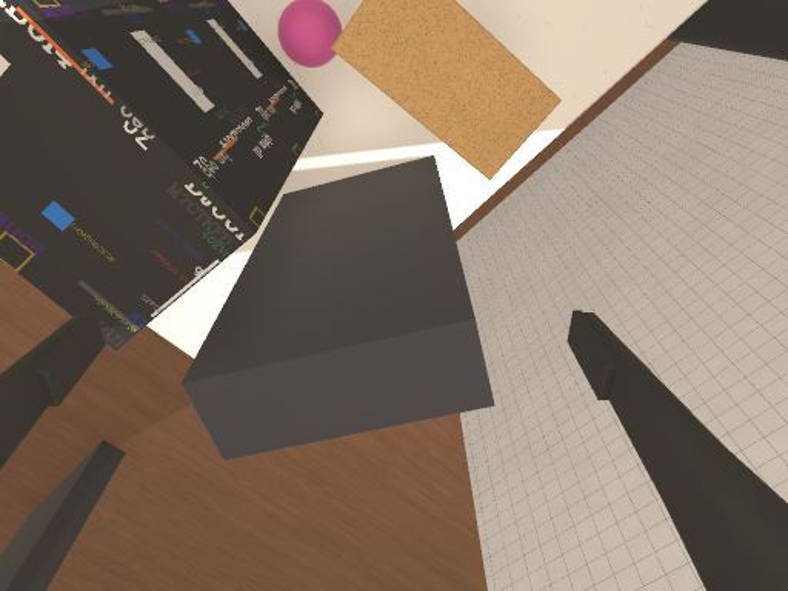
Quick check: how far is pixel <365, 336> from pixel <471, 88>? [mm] 128
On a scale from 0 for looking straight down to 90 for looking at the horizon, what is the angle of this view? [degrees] 29
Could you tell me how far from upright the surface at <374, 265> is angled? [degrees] 0
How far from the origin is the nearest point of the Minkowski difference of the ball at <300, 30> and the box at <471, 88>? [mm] 5
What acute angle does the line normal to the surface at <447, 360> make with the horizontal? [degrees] 90
